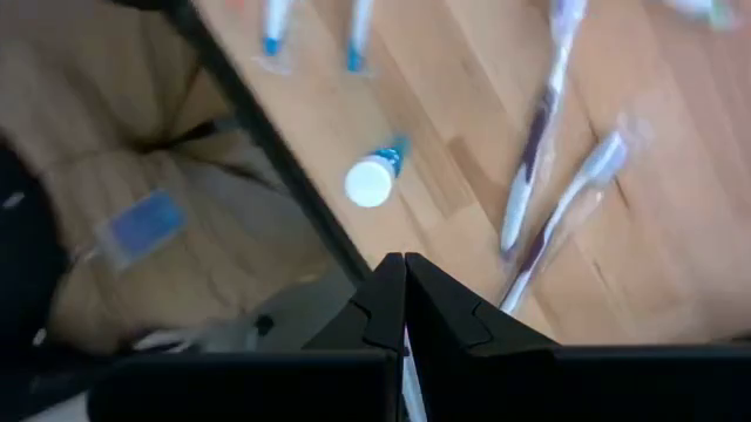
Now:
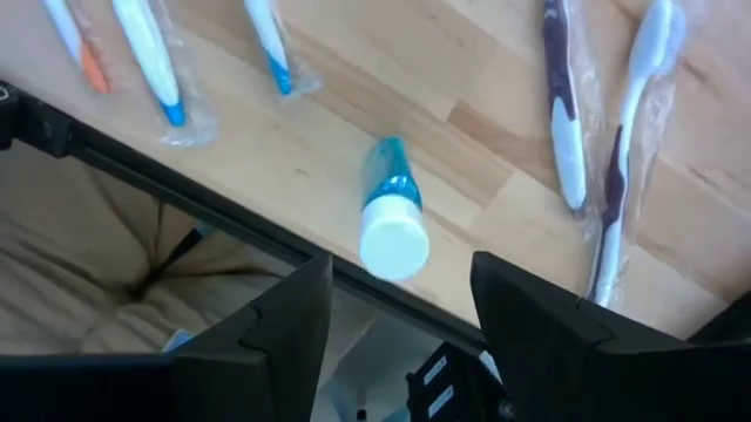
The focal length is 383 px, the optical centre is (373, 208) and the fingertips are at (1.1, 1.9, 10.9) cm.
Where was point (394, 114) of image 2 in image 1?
[413, 121]
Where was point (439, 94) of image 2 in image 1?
[450, 123]
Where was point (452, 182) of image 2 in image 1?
[430, 189]
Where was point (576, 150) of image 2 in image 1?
[521, 206]
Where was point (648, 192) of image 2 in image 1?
[555, 260]
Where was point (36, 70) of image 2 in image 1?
out of view
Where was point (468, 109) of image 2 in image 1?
[464, 144]
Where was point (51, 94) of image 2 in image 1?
out of view
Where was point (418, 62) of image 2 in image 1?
[445, 95]
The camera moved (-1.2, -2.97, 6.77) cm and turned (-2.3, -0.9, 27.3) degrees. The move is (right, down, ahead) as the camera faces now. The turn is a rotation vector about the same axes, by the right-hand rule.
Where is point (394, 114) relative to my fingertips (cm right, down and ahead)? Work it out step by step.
Same point in image 1: (413, 121)
Lens distortion: small
Corrected for the turn = (413, 121) rotated by (2.3, 0.9, -27.3) degrees = (371, 95)
Parallax in x = 371 - 394 = -23 px
Pixels from centre = 371 - 373 = -2 px
Depth = (focal length × move right - pixels from centre × move ahead) / parallax = (383 × (-1.2) - (-2) × 6.77) / (-23) = (-459.6 - (-13.54)) / (-23) = -446.06 / (-23) = 19.4 cm
Right of the camera = (x - centre x) × depth / focal length = (394 - 373) × 19.4 / 383 = 1.1 cm
Down from the camera = (y - centre y) × depth / focal length = (114 - 208) × 19.4 / 383 = -4.8 cm
Offset = (right, down, depth) - fingertips = (1.1, -4.8, 19.4) - (1.1, 1.9, 10.9) = (0.0, -6.7, 8.5) cm
Between the fingers? no
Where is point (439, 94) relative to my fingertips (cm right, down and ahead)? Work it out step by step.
Same point in image 1: (450, 123)
Lens distortion: small
Corrected for the turn = (450, 123) rotated by (2.3, 0.9, -27.3) degrees = (405, 79)
Parallax in x = 405 - 439 = -34 px
Pixels from centre = 405 - 373 = 32 px
Depth = (focal length × move right - pixels from centre × move ahead) / parallax = (383 × (-1.2) - 32 × 6.77) / (-34) = (-459.6 - 216.64) / (-34) = -676.24 / (-34) = 19.9 cm
Right of the camera = (x - centre x) × depth / focal length = (439 - 373) × 19.9 / 383 = 3.4 cm
Down from the camera = (y - centre y) × depth / focal length = (94 - 208) × 19.9 / 383 = -5.9 cm
Offset = (right, down, depth) - fingertips = (3.4, -5.9, 19.9) - (1.1, 1.9, 10.9) = (2.3, -7.8, 9.0) cm
Between the fingers? no
